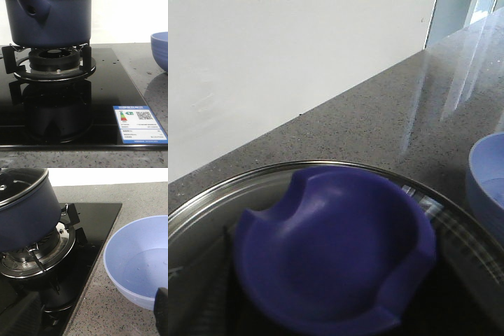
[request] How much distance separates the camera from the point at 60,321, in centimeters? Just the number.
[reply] 29.2
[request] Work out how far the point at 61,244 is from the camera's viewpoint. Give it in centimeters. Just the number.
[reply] 40.1
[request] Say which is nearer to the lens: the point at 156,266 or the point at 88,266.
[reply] point at 156,266
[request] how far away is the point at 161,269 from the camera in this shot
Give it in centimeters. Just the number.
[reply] 29.6
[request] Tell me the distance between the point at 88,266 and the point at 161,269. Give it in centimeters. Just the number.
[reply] 12.8
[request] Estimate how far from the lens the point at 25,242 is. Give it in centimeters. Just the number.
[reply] 32.5
